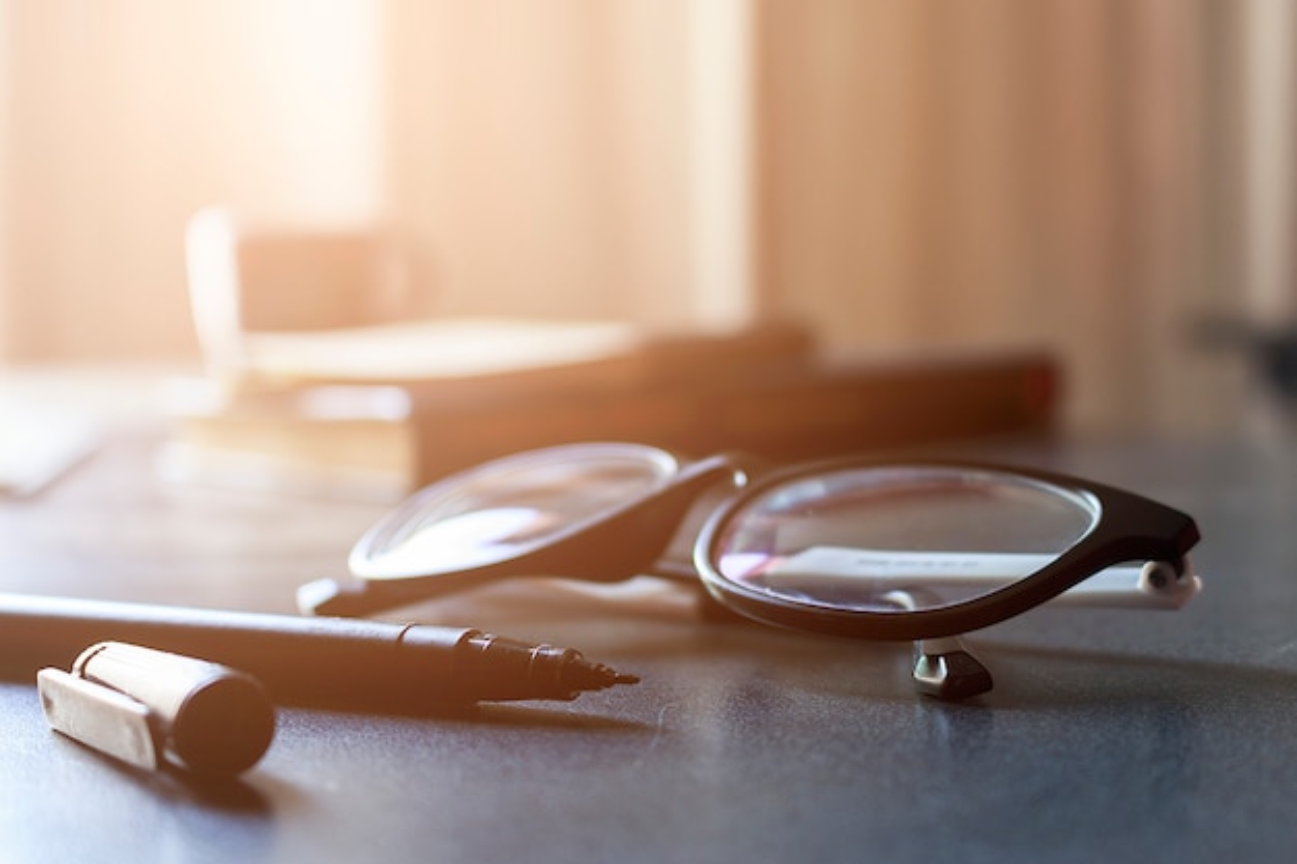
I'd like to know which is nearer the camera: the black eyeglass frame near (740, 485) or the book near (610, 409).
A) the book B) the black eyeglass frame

B

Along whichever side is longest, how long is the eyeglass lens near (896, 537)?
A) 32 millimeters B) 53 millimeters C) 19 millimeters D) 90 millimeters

B

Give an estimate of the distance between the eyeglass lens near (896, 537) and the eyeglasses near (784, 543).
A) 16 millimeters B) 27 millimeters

A

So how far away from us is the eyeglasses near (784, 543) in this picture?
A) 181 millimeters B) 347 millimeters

B

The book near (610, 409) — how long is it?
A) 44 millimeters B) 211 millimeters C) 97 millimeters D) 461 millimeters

B

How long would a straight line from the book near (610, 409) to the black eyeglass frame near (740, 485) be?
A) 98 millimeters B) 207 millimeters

B

